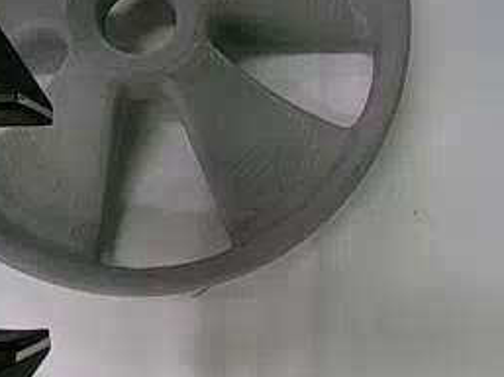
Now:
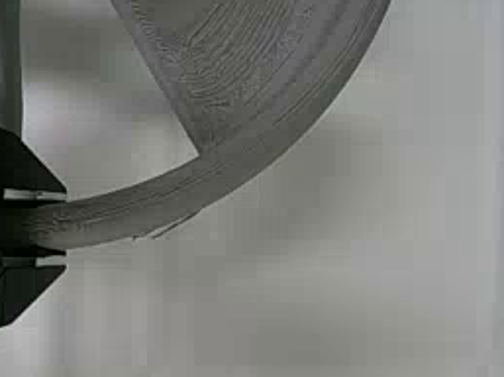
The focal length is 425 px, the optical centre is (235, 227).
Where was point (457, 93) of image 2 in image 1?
out of view
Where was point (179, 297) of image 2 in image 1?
out of view
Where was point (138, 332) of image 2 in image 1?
out of view
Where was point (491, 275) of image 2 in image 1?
out of view
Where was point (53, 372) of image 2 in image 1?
out of view
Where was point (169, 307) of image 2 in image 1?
out of view
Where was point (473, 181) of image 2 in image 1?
out of view
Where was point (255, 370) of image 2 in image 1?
out of view
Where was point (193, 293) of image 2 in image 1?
out of view
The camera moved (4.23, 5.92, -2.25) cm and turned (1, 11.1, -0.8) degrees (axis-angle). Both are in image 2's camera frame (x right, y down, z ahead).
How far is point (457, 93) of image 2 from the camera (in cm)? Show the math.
Same point in image 1: out of view, so can't triangulate
Estimated depth ≈ 34.0 cm
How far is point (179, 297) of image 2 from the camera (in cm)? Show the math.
Same point in image 1: out of view, so can't triangulate
Estimated depth ≈ 29.1 cm
